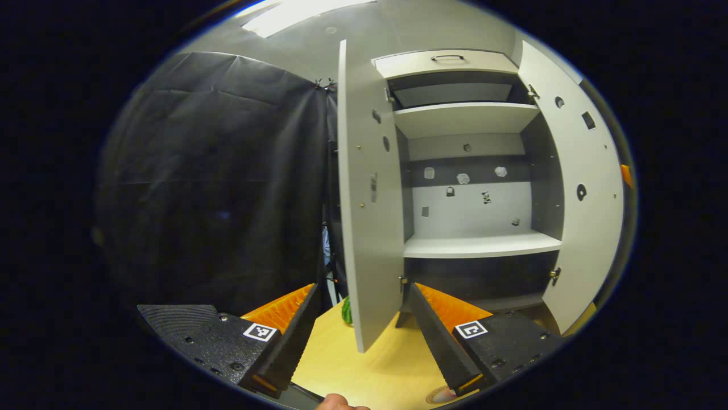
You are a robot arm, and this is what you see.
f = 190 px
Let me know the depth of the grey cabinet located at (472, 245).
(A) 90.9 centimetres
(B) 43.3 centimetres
B
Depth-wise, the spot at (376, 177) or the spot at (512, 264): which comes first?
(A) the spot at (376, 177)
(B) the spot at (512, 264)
A
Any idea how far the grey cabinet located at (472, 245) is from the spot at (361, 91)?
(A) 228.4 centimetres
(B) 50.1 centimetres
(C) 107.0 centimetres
B
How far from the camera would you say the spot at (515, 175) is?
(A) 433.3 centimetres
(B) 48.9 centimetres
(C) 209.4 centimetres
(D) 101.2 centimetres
B
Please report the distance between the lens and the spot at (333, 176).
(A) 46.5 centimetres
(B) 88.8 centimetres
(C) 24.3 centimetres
B
